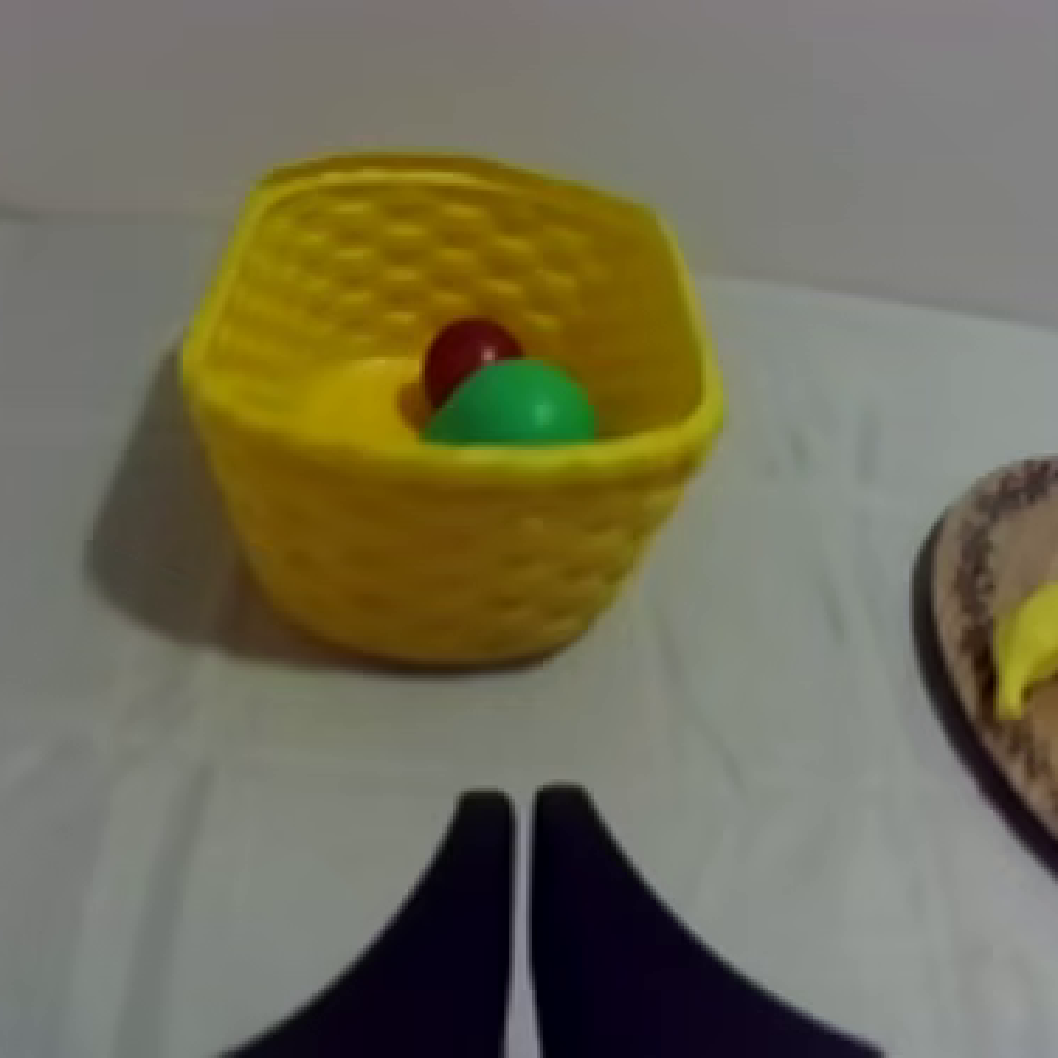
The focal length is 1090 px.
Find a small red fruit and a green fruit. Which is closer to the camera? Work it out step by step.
Small red fruit: pixel (468, 353), depth ≈ 48.5 cm
Green fruit: pixel (510, 412), depth ≈ 42.7 cm
Comparison: 42.7 < 48.5
Answer: green fruit
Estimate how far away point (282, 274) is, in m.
0.478
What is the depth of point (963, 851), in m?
0.354
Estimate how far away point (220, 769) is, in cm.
35.7
